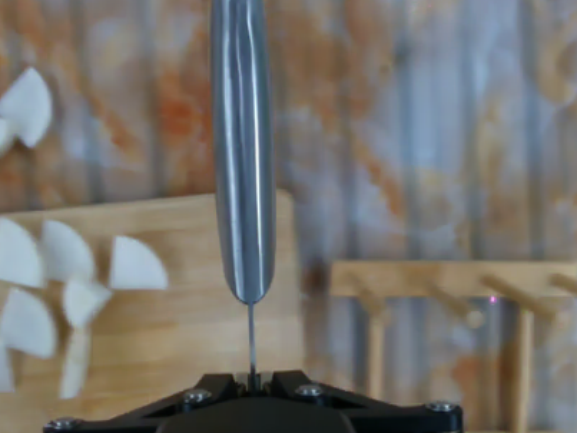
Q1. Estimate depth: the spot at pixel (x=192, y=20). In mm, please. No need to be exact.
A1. 401

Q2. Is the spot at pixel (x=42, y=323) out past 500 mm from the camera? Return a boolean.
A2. false

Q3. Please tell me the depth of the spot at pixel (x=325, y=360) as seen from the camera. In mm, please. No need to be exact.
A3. 427

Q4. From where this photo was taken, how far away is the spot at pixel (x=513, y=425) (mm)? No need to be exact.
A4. 433

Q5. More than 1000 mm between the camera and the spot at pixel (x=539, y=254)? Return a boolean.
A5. false

